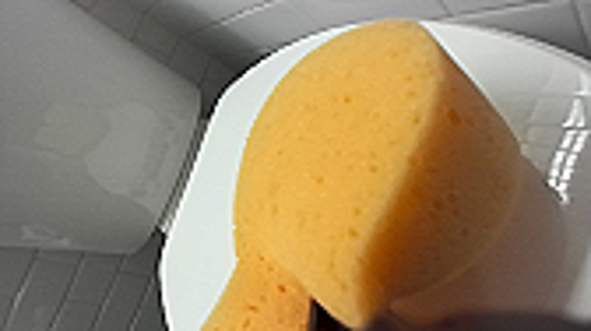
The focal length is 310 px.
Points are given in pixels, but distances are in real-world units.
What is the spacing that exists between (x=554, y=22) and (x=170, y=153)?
50.0cm

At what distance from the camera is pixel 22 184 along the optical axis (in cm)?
39.7

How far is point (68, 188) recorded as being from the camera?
1.422 ft

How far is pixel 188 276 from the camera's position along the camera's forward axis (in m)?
0.377

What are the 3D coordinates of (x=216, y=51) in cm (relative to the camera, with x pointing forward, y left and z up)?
(64.9, 15.0, 24.8)

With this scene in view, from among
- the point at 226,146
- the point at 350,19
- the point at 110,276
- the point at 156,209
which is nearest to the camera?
the point at 350,19

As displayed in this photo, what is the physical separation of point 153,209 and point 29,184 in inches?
6.78

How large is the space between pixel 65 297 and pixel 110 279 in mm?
87

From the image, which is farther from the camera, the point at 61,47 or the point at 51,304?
the point at 51,304

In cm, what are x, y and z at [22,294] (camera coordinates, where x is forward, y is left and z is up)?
(59.5, 51.6, -24.6)

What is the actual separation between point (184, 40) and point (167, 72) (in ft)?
0.563

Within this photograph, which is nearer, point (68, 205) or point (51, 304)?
point (68, 205)

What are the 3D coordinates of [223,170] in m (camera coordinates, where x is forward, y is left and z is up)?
(0.418, 0.087, -0.003)

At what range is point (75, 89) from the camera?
16.00 inches

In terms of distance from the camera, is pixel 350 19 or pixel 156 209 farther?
pixel 156 209

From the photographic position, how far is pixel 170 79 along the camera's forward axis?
533mm

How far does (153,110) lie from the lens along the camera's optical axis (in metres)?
0.494

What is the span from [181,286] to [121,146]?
23.5cm

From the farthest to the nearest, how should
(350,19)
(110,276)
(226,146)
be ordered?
(110,276)
(226,146)
(350,19)

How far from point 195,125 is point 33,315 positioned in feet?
1.679

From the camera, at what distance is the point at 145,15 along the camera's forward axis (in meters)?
0.614

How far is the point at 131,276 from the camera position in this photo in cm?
71.6

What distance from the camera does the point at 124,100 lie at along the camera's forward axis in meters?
0.458
